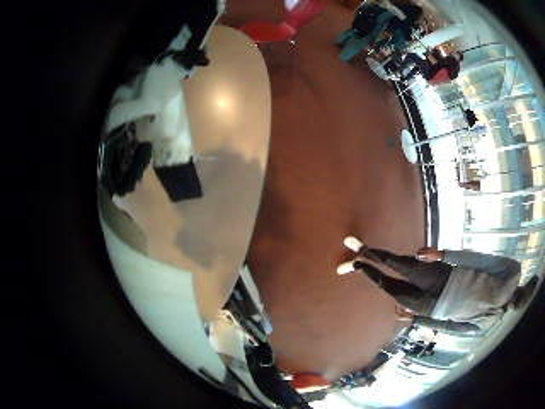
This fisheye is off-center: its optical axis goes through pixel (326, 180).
Depth of the spot at (326, 118) from the viewer, in cm?
121
Depth of the spot at (409, 138) from the viewer, in cm?
198
Depth of the spot at (387, 190) from the viewer, in cm?
152
